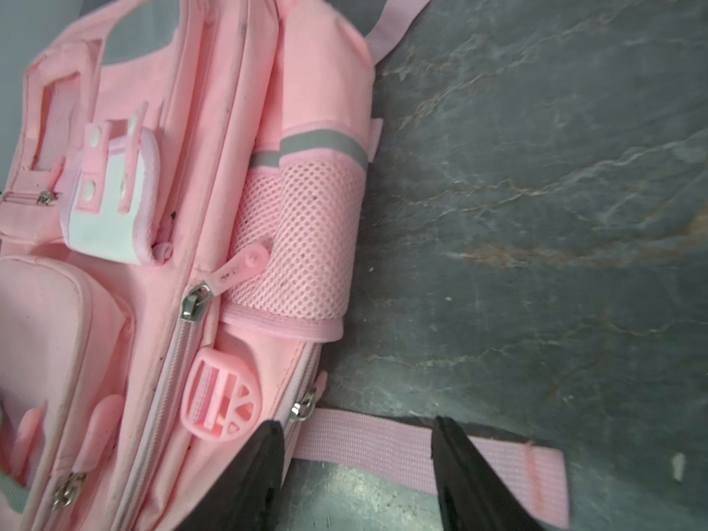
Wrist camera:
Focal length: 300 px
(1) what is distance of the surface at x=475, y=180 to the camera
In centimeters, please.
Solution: 15.6 cm.
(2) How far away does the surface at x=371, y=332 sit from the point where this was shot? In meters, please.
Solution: 0.169 m.
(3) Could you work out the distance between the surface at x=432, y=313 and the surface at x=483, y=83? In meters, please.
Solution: 0.122 m.
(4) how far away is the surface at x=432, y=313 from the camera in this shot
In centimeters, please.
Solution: 15.5 cm.
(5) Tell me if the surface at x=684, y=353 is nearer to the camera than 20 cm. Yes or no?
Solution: Yes.
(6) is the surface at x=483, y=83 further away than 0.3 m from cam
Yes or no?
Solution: No.
